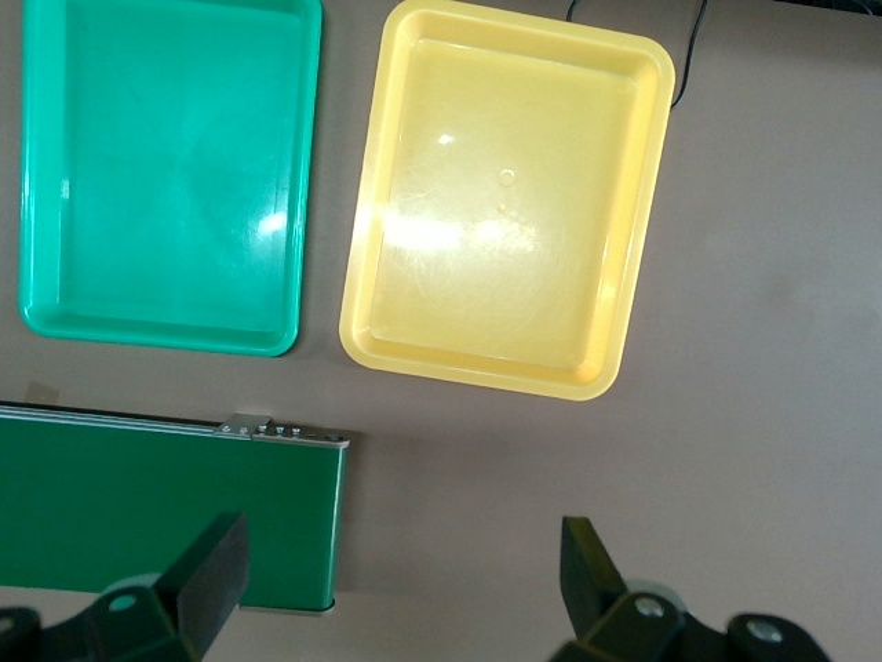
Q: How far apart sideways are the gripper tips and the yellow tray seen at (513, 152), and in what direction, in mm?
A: 80 mm right
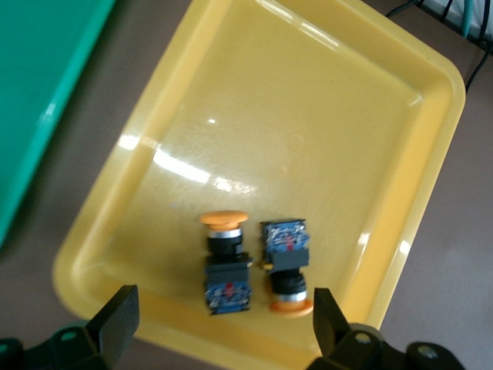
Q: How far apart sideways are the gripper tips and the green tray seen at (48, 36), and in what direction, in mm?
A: 146 mm left
